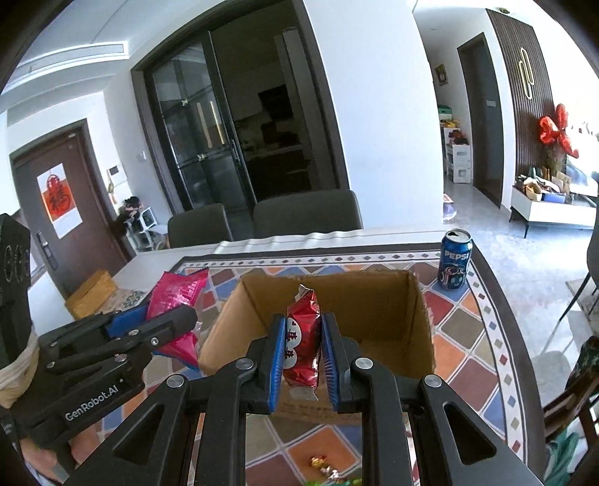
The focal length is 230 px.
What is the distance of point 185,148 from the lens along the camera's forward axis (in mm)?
1584

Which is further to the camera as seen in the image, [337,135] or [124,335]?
[337,135]

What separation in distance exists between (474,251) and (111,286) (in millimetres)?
1264

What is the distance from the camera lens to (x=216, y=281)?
0.617m

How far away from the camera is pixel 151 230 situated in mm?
1847

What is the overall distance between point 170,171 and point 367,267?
193.6 cm

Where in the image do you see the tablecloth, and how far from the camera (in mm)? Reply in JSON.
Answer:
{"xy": [479, 329], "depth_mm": 294}

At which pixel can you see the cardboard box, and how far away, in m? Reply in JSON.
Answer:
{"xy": [374, 295], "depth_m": 0.281}

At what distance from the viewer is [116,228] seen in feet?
5.747

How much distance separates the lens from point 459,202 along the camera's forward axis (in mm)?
2242

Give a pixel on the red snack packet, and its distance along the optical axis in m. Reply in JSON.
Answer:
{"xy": [303, 336], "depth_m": 0.106}

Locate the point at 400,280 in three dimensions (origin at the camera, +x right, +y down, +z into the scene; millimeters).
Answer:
(117, 27, 258)

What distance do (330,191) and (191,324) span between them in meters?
0.653

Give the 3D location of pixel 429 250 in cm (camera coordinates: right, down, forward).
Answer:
(31.4, -1.7, 51.2)

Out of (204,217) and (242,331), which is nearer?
(242,331)

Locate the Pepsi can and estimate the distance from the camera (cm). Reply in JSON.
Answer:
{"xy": [455, 260], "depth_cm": 35.0}

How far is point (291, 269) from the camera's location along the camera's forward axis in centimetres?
58.3

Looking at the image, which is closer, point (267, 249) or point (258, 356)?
point (258, 356)

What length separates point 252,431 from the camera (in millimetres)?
256

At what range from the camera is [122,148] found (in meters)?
1.546

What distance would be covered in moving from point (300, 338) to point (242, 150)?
1.670 meters

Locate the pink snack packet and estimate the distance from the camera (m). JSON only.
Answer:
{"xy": [180, 291], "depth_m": 0.135}
